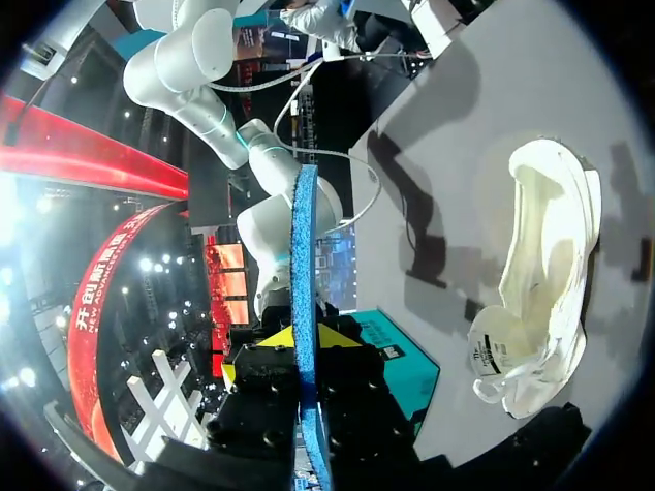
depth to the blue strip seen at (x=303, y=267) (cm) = 7
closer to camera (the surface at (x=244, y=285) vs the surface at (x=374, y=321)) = surface at (x=374, y=321)
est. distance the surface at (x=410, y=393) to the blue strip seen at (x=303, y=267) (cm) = 44
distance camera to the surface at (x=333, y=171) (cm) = 222
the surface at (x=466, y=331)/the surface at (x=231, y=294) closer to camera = surface at (x=466, y=331)
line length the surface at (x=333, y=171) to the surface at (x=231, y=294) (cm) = 494
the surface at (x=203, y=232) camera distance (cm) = 541
